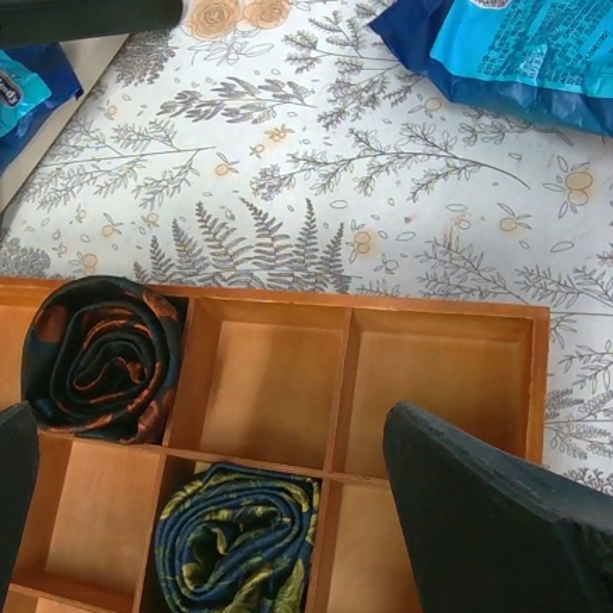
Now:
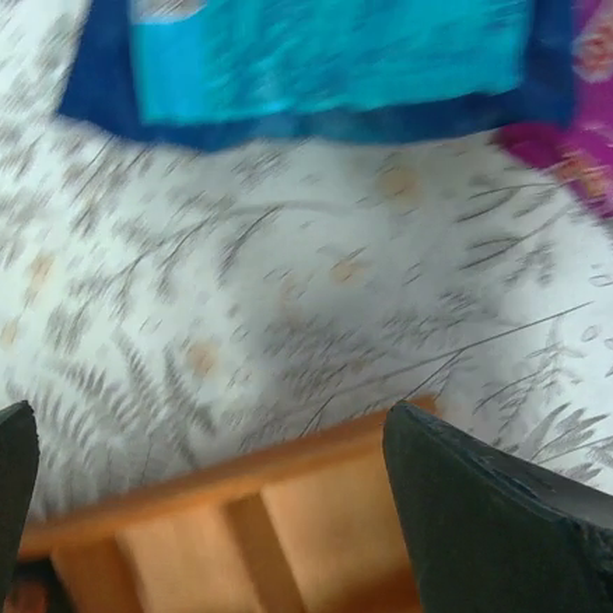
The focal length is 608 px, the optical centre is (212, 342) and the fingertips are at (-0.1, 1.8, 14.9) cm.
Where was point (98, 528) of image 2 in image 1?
[236, 297]
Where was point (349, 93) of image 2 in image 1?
[591, 83]
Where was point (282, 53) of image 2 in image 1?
[553, 45]
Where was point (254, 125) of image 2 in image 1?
[507, 86]
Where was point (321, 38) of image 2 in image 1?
[587, 46]
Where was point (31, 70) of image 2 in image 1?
[348, 12]
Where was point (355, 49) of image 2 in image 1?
[609, 59]
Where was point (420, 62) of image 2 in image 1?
out of view
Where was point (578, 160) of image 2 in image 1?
out of view
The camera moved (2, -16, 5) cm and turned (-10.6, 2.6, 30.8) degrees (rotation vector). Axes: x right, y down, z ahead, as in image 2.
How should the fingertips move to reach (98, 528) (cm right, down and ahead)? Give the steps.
In image 1: (236, 297)
Lens distortion: small
Without the rotation = (236, 297) rotated by (10.6, -2.6, -30.8) degrees = (152, 188)
Parallax in y = 188 - 528 = -340 px
Pixels from centre = 188 - 342 = -154 px
Depth = (focal length * move down - pixels from centre * move ahead) / parallax = (608 * (-16) - (-154) * 5) / (-340) = (-9728 - (-770)) / (-340) = -8958 / (-340) = 26.3 cm
Right of the camera = (x - centre x) * depth / focal length = (98 - 212) * 26.3 / 608 = -4.9 cm
Down from the camera = (y - centre y) * depth / focal length = (528 - 342) * 26.3 / 608 = 8.0 cm
Offset = (right, down, depth) - fingertips = (-4.9, 8.0, 26.3) - (-0.1, 1.8, 14.9) = (-4.8, 6.2, 11.4) cm
Would the fingertips close on that exact spot? no
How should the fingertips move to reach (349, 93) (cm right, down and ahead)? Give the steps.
In image 1: (591, 83)
Lens distortion: small
Without the rotation = (591, 83) rotated by (10.6, -2.6, -30.8) degrees = (367, -227)
Parallax in y = -227 - 93 = -320 px
Pixels from centre = -227 - 342 = -569 px
Depth = (focal length * move down - pixels from centre * move ahead) / parallax = (608 * (-16) - (-569) * 5) / (-320) = (-9728 - (-2845)) / (-320) = -6883 / (-320) = 21.5 cm
Right of the camera = (x - centre x) * depth / focal length = (349 - 212) * 21.5 / 608 = 4.8 cm
Down from the camera = (y - centre y) * depth / focal length = (93 - 342) * 21.5 / 608 = -8.8 cm
Offset = (right, down, depth) - fingertips = (4.8, -8.8, 21.5) - (-0.1, 1.8, 14.9) = (4.9, -10.6, 6.6) cm
Would the fingertips close on that exact spot? no
